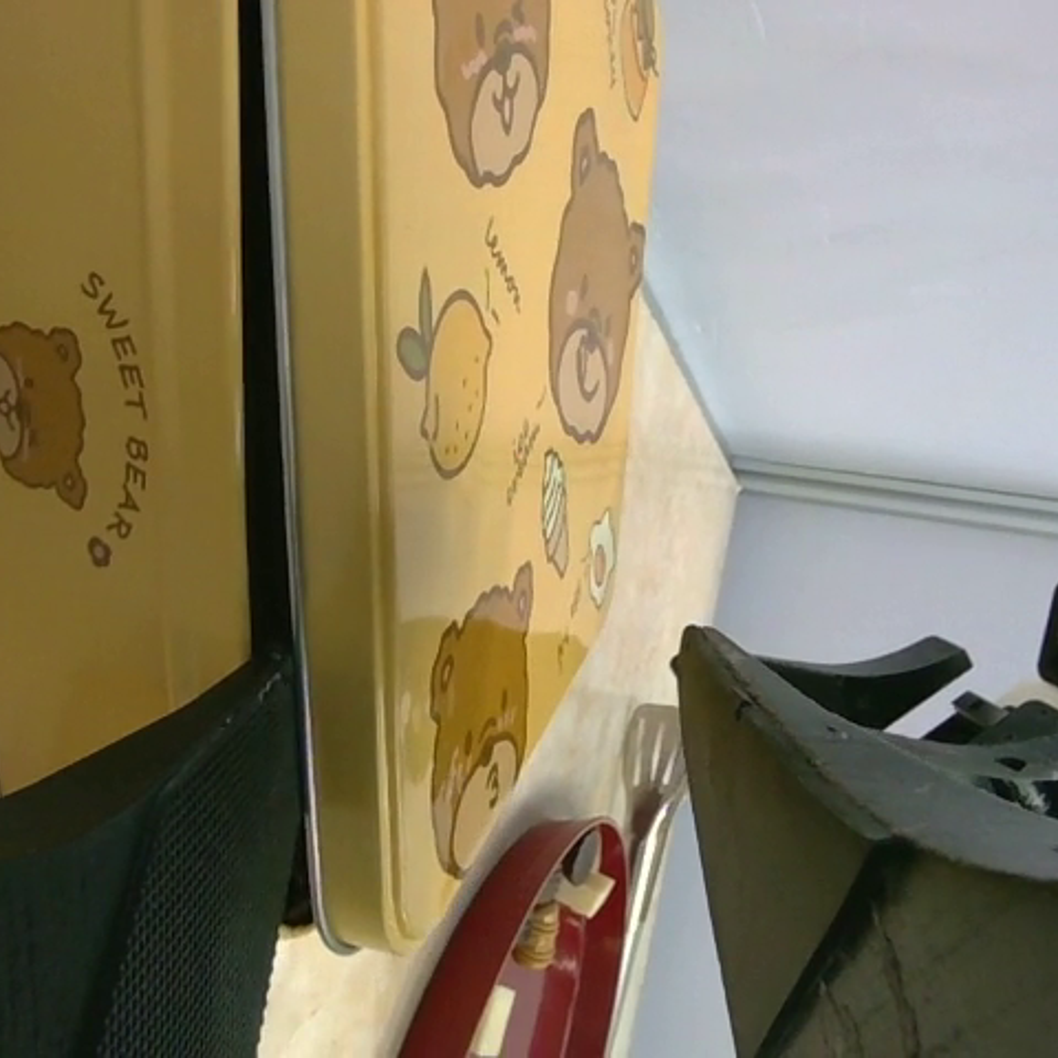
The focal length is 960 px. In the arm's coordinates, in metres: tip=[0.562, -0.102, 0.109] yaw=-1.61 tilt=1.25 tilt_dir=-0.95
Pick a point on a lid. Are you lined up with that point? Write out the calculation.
Lid: at (472, 441)
Spot straight below the gripper: (443, 644)
Error right in the image ~ 0.015 m
Error up in the image ~ 0.031 m
Image right, in the arm's axes = (cos(yaw), sin(yaw)) = (cos(-1.61), sin(-1.61)) = (-0.039, -0.999)
Image up, in the arm's axes = (-sin(yaw), cos(yaw)) = (0.999, -0.039)
Move = error right * image right + error up * image up = 0.015 * (-0.039, -0.999) + 0.031 * (0.999, -0.039) = (0.030, -0.016) m
New position = tip + move = (0.562, -0.102) + (0.030, -0.016) = (0.592, -0.118) m
Length of the move = sqrt(0.030**2 + (-0.016)**2) = 0.034 m
Lined up (within 0.02 m)? 0.034 >= 0.02, so no
